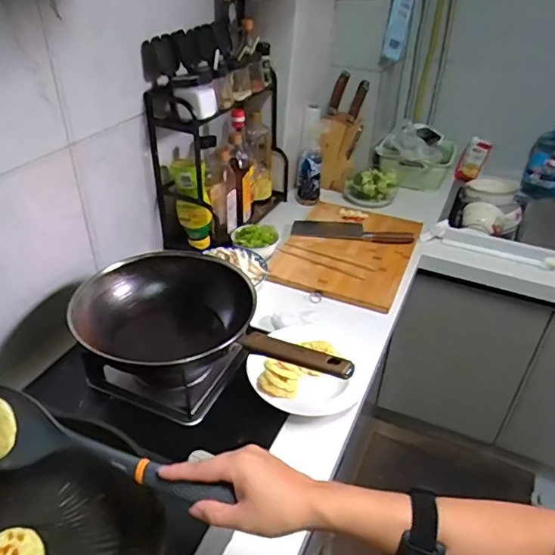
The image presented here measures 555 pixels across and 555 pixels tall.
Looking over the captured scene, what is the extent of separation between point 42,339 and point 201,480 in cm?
58.4

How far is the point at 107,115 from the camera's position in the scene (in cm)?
94.6

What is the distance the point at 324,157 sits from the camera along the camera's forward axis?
4.687 ft

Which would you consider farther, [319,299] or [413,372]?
[413,372]

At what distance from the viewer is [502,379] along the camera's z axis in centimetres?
145.5

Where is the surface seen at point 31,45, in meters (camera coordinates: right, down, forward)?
(-0.375, -0.353, 0.753)

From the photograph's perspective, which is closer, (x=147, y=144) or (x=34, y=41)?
(x=34, y=41)

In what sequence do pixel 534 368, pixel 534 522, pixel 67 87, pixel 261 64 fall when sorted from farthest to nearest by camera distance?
1. pixel 534 368
2. pixel 261 64
3. pixel 67 87
4. pixel 534 522

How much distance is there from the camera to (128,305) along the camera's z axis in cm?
88.5

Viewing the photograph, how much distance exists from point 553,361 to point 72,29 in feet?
4.466

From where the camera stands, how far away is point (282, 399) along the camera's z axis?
819 mm

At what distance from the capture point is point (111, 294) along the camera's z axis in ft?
2.861

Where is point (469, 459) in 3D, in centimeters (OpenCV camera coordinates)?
(63.0, 59.5, 162.0)

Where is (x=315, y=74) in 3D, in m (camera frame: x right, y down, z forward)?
(0.100, -0.532, 1.297)

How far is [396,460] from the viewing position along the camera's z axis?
169.5 centimetres

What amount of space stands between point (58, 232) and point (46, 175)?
112 millimetres

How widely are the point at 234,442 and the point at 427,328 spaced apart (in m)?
0.759

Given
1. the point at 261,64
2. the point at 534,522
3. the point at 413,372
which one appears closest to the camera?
the point at 534,522

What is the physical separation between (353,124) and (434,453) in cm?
110.3

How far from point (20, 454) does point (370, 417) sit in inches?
51.88

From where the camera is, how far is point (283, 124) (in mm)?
1319

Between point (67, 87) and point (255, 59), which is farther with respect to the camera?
point (255, 59)

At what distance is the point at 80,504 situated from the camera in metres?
0.559
